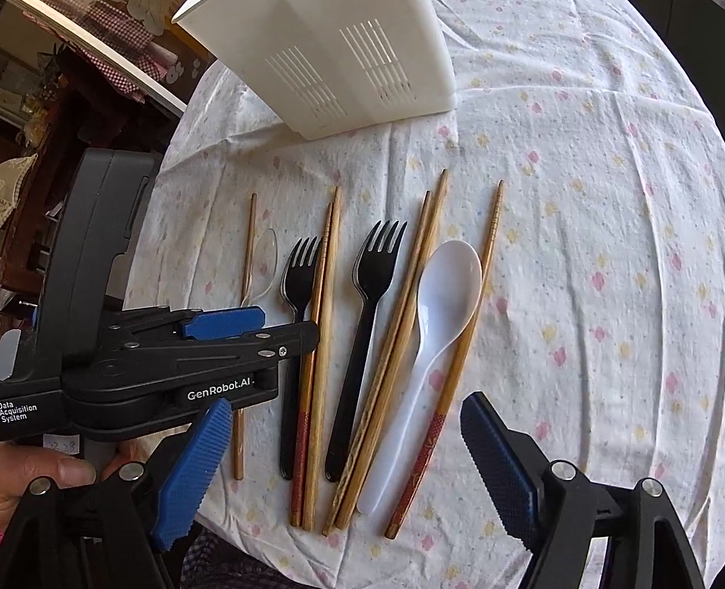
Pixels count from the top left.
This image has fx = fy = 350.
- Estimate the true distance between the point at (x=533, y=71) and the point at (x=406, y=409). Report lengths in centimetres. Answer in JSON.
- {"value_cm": 26.9}
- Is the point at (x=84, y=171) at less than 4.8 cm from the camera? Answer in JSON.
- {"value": false}
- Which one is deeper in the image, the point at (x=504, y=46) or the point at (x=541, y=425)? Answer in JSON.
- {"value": "point at (x=504, y=46)"}
